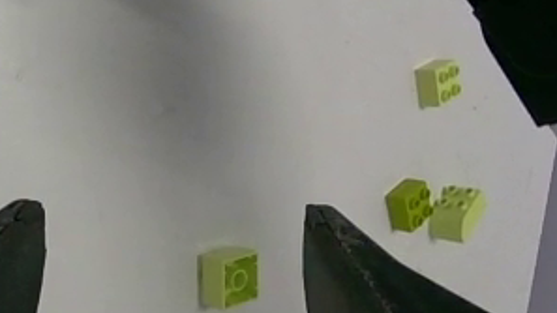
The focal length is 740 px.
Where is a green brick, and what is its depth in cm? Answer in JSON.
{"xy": [225, 268], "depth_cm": 45.6}
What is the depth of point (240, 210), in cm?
48.4
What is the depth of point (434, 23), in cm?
61.9
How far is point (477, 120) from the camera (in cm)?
68.3
